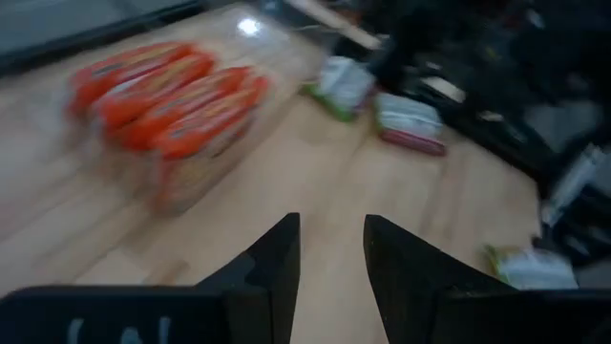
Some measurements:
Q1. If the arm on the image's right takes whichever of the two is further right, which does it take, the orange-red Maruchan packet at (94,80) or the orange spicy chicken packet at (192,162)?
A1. the orange spicy chicken packet

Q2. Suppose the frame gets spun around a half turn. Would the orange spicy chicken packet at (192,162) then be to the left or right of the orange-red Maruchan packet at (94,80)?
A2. left

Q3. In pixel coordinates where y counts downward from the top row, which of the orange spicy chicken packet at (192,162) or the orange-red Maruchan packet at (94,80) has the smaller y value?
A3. the orange-red Maruchan packet

